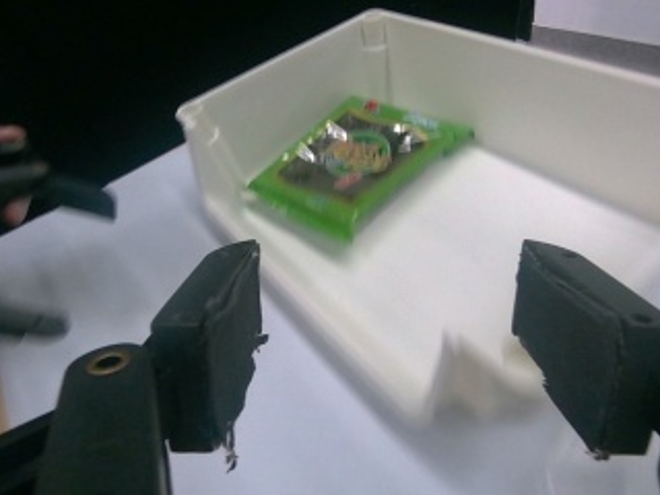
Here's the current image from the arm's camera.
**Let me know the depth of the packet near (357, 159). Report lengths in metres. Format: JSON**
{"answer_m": 0.335}

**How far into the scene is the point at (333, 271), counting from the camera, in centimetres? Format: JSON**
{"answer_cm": 29.3}

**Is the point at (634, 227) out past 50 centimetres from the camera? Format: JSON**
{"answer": false}

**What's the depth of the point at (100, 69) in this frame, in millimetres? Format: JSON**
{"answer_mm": 941}

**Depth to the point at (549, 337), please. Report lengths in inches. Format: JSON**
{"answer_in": 3.3}

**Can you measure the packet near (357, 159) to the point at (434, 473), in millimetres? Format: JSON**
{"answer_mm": 216}

